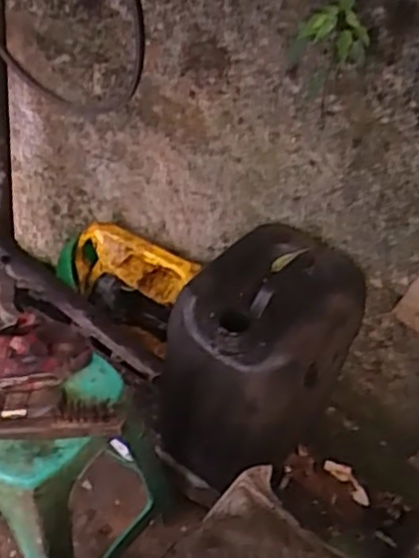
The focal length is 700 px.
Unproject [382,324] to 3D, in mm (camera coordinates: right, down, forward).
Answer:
(279, 76, 1150)

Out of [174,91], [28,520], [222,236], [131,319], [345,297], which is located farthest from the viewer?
[131,319]

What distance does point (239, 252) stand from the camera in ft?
3.620

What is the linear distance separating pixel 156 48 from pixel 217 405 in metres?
0.546

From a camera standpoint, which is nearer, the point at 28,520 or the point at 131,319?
the point at 28,520

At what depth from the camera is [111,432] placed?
2.987 feet

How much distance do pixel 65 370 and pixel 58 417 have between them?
0.282ft

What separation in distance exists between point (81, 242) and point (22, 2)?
0.417 metres

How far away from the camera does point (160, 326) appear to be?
1437 millimetres

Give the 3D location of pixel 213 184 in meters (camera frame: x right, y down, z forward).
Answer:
(0.006, -0.154, 1.187)

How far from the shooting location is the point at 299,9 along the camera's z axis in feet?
3.092

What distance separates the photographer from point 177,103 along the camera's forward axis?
1135 millimetres

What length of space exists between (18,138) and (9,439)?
0.669 meters

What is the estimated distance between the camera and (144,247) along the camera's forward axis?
1.277 metres

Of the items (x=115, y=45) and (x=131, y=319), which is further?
(x=131, y=319)

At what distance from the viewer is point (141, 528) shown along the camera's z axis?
1.254m

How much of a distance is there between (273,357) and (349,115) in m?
0.345

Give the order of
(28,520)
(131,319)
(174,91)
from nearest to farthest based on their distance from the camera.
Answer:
(28,520), (174,91), (131,319)

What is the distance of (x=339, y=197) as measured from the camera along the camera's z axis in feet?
3.479

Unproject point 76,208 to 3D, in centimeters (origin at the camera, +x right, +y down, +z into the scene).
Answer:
(-27.6, -14.4, 145.9)

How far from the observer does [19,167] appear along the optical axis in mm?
1430

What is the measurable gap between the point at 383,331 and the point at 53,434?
1.844 ft
